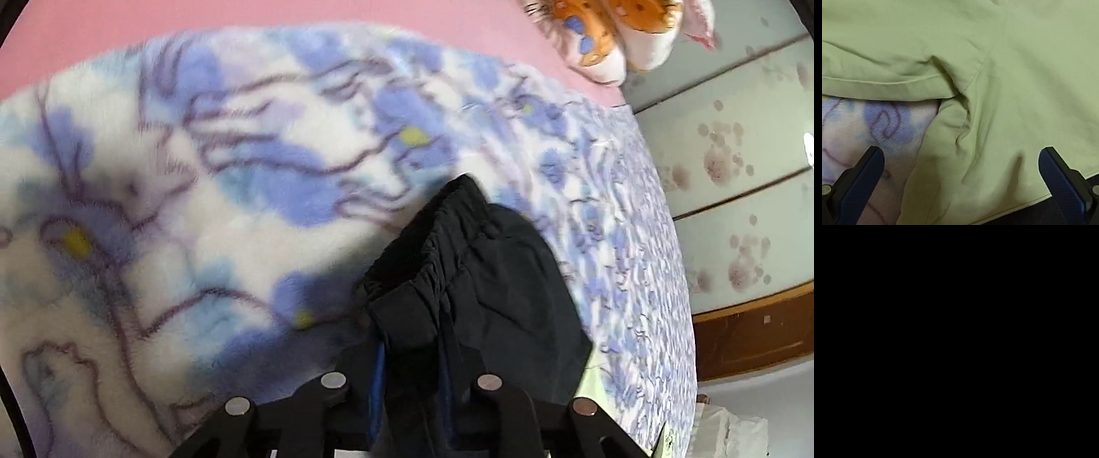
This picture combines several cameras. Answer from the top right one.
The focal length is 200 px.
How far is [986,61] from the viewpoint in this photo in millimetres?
140

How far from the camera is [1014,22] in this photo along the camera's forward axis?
0.149 meters

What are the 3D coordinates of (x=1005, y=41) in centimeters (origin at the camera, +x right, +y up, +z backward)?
(3.5, 5.5, -14.5)

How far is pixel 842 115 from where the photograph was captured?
0.145 m

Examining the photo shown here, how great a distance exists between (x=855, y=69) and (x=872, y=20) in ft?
0.146

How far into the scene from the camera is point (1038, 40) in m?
0.150

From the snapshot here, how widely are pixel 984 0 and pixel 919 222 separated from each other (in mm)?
185

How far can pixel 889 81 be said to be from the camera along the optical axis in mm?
136

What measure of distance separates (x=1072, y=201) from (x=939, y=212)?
95 mm

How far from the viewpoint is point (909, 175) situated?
0.144 m

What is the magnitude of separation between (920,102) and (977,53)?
0.186 feet

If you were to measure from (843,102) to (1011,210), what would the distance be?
0.162 metres

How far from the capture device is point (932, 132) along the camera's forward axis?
139 mm

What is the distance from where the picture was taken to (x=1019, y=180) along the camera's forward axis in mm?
145

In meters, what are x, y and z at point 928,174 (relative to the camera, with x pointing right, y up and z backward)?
(-0.023, -0.045, -0.137)

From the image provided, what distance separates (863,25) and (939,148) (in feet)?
0.385

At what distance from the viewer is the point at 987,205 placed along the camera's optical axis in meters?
0.142

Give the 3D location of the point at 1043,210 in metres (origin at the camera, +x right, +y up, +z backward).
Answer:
(0.071, -0.087, -0.148)
